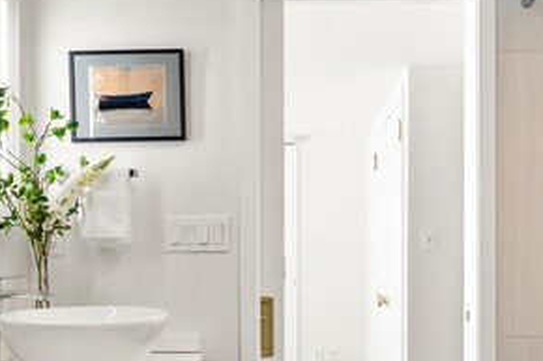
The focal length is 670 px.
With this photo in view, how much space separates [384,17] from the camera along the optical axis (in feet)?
10.1

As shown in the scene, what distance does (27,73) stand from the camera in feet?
7.60

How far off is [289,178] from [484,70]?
3.55 m

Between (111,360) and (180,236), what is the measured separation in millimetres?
675

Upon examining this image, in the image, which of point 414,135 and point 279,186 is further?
point 414,135

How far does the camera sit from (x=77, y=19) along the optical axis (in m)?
2.33

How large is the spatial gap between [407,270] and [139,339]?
2.20 m

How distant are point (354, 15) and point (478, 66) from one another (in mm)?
970

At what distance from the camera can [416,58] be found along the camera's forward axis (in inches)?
142

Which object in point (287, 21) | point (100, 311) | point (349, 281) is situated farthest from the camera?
point (349, 281)

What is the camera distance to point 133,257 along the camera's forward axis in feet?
7.32

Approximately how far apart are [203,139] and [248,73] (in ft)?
0.85

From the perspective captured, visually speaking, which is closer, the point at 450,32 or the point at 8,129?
the point at 8,129

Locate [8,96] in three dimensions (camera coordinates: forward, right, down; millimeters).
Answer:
(2178, -824, -256)

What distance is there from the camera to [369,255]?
5.50 m

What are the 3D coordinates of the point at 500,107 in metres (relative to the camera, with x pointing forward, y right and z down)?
(2.23, 0.76, -0.24)

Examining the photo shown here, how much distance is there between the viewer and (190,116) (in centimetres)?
228

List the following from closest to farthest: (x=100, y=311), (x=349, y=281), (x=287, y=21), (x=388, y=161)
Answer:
(x=100, y=311) < (x=287, y=21) < (x=388, y=161) < (x=349, y=281)

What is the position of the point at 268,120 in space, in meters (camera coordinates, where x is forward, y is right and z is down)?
(2.28, -0.01, -0.19)

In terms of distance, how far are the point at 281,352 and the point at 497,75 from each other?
46.3 inches

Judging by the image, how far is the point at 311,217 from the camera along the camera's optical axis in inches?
225

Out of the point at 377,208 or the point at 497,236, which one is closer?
the point at 497,236

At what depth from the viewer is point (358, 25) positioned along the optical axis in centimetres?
319
